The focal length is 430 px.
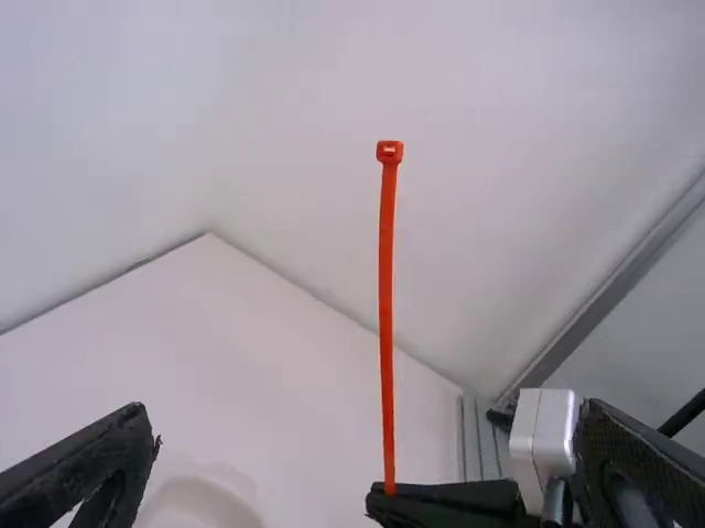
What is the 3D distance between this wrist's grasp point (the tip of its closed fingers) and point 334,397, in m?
0.680

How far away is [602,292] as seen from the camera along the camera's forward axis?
0.852m

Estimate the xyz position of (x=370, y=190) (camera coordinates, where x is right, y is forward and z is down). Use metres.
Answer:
(0.018, 0.907, -0.163)

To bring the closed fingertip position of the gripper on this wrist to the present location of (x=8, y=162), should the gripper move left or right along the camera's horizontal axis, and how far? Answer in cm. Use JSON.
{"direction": "left", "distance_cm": 35.7}

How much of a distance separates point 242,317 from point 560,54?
0.748 meters

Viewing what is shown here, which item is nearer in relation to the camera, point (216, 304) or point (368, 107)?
point (216, 304)

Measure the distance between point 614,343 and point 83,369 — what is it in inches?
37.26

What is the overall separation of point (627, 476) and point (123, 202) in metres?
0.715

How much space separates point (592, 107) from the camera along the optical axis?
0.781 metres

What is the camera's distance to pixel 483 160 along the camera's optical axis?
84.6 centimetres

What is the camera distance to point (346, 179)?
0.909 meters

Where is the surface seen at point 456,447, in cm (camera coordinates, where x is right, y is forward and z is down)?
(17.9, 80.9, 33.8)

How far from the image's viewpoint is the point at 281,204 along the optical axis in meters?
0.951

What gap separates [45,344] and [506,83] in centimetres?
84.3

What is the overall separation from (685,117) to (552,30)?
284 millimetres

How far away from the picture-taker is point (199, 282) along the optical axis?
2.681ft

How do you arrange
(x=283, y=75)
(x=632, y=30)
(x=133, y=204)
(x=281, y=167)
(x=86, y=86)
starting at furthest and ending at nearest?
(x=281, y=167) > (x=283, y=75) > (x=632, y=30) > (x=133, y=204) > (x=86, y=86)

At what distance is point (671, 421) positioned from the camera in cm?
65.7

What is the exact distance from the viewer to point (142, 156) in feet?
2.068

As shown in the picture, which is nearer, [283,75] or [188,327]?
[188,327]

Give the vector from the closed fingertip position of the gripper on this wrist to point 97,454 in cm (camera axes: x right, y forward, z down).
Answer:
(-4.7, -1.9, -0.1)

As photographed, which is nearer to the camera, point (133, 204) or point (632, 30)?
point (133, 204)

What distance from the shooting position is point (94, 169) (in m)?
0.550

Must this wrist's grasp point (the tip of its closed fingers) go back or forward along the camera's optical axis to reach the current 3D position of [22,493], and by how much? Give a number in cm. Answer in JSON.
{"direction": "back", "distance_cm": 3.5}

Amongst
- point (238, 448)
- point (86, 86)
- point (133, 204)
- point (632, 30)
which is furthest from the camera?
point (632, 30)

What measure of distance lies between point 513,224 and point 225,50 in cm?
61.9

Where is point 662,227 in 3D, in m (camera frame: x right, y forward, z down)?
(0.564, 0.798, -0.077)
